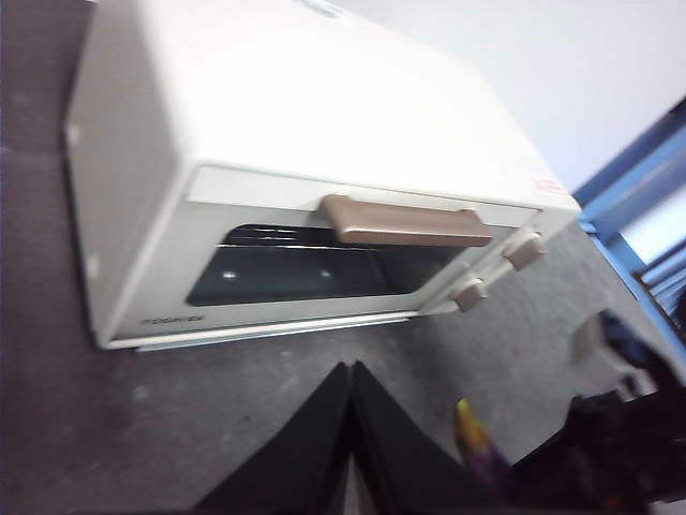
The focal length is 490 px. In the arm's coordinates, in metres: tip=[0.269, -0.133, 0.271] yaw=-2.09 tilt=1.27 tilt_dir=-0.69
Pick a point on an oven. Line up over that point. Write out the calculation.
Oven: at (268, 161)
Where the gripper would land: below the picture
Error right in the picture ≈ -0.029 m
Error up in the picture ≈ 0.133 m
Picture right, in the arm's axes = (cos(yaw), sin(yaw)) = (cos(-2.09), sin(-2.09)) = (-0.496, -0.868)
Picture up, in the arm's axes = (-sin(yaw), cos(yaw)) = (0.868, -0.496)
Move = error right × picture right + error up × picture up = -0.029 × (-0.496, -0.868) + 0.133 × (0.868, -0.496) = (0.130, -0.041) m
New position = tip + move = (0.269, -0.133) + (0.130, -0.041) = (0.399, -0.174) m
Length of the move = √(0.130² + (-0.041)²) = 0.136 m
Lined up before the move (within 0.02 m)? 0.136 ≥ 0.02, so no
